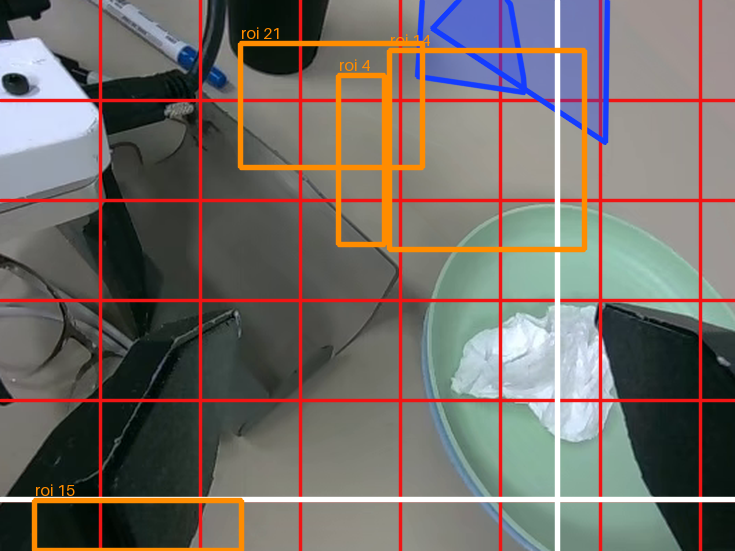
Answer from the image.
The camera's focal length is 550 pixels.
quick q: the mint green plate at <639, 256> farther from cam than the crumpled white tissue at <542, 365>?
yep
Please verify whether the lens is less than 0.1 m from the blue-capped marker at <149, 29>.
nope
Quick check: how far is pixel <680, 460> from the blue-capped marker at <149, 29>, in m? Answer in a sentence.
The estimated distance from the blue-capped marker at <149, 29> to pixel <680, 460> is 0.35 m.
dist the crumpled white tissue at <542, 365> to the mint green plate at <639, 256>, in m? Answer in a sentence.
The distance from the crumpled white tissue at <542, 365> to the mint green plate at <639, 256> is 0.11 m.
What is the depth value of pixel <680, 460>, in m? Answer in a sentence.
The distance between the lens and pixel <680, 460> is 0.08 m.
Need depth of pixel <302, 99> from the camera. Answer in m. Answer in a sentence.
The camera sees pixel <302, 99> at a depth of 0.34 m.
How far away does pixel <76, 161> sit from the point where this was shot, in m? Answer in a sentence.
The camera's distance to pixel <76, 161> comes out to 0.12 m.
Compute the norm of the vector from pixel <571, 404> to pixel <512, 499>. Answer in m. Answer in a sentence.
From pixel <571, 404> to pixel <512, 499> it is 0.06 m.
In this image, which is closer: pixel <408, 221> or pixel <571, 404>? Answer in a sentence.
Of pixel <408, 221> and pixel <571, 404>, the camera is closer to pixel <571, 404>.
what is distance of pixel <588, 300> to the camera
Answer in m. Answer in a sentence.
Seen from the camera, pixel <588, 300> lies at a depth of 0.31 m.
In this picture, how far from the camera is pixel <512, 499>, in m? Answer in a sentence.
In this image, the depth of pixel <512, 499> is roughly 0.24 m.
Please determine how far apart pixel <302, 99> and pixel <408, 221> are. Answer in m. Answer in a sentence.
As the crow flies, pixel <302, 99> to pixel <408, 221> is 0.11 m.
